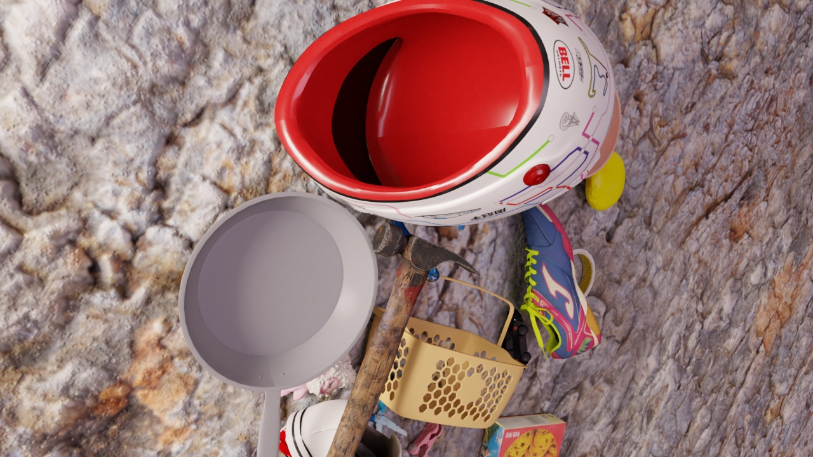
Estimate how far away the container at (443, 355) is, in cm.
73.3
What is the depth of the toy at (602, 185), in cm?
89.6
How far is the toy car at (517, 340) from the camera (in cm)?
86.0
